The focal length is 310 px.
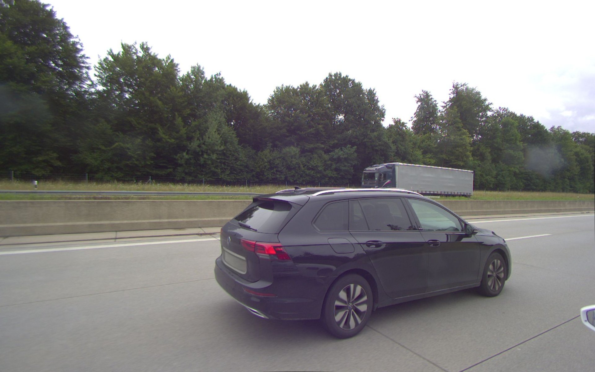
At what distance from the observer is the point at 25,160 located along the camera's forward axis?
35602 mm

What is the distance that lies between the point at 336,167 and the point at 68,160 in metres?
41.0

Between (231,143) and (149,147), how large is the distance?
11.3 m

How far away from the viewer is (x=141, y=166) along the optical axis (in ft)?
133

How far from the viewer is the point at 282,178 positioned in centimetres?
5387

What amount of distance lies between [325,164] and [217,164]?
2031cm

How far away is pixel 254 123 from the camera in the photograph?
52.3m

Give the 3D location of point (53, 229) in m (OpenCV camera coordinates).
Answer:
(-6.86, 1.10, 8.50)

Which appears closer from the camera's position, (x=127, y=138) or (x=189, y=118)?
(x=127, y=138)

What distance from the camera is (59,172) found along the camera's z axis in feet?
131

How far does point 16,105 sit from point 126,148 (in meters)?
11.6

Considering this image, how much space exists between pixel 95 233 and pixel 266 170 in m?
41.6

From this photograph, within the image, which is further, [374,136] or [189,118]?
[374,136]

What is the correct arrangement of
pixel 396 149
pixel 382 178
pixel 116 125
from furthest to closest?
pixel 396 149 → pixel 116 125 → pixel 382 178

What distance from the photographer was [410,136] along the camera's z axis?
247 ft

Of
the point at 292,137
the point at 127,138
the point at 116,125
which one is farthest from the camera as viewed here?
the point at 292,137

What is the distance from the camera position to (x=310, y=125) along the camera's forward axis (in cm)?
5919

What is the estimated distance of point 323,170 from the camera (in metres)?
55.4

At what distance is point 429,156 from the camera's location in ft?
250

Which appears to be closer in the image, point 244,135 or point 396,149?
point 244,135

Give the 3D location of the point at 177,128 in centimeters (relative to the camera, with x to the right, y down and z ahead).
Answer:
(-1732, -816, 4335)

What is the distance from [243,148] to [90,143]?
20006 mm

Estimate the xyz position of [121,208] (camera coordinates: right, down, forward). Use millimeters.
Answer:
(-5517, 605, 9419)
